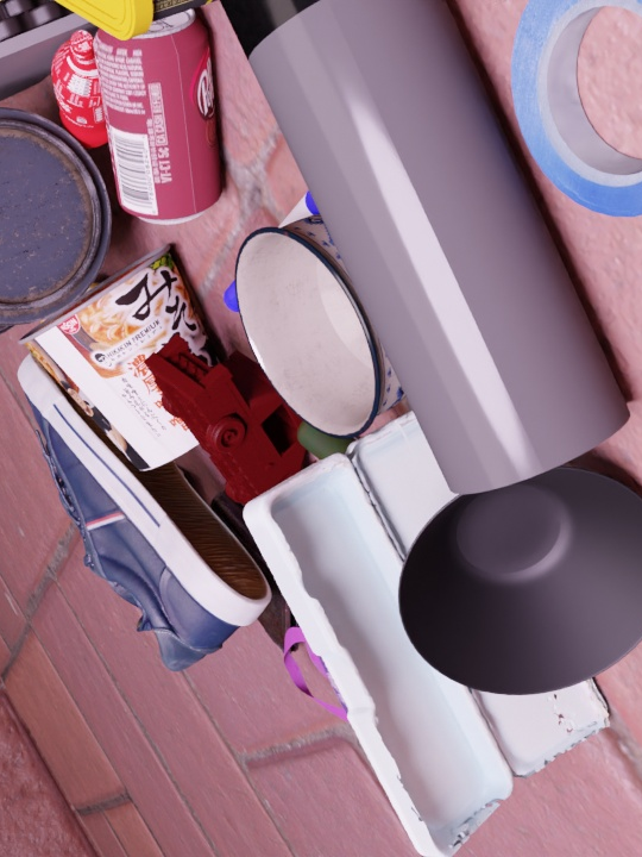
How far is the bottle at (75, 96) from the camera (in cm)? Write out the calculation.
Endpoints: (74, 32), (93, 148)
Actual size ~ 7.3 cm
Apparent size = sqrt((93 - 74)**2 + (148 - 32)**2) = 118 px
Focal length ~ 1090 px
Distance = focal length * actual size / apparent size = 1090 * 7.3 / 118 = 67.4 cm
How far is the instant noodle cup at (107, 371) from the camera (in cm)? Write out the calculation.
Endpoints: (92, 291), (197, 447)
Actual size ~ 13.2 cm
Apparent size = sqrt((197 - 92)**2 + (447 - 291)**2) = 188 px
Distance = focal length * actual size / apparent size = 1090 * 13.2 / 188 = 76.5 cm
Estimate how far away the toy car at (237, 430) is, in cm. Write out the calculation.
Endpoints: (175, 335), (281, 481)
Actual size ~ 11.8 cm
Apparent size = sqrt((281 - 175)**2 + (481 - 335)**2) = 180 px
Distance = focal length * actual size / apparent size = 1090 * 11.8 / 180 = 71.5 cm
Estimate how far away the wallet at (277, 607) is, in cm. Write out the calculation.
Endpoints: (215, 497), (284, 648)
Actual size ~ 13.2 cm
Apparent size = sqrt((284 - 215)**2 + (648 - 497)**2) = 166 px
Distance = focal length * actual size / apparent size = 1090 * 13.2 / 166 = 86.7 cm
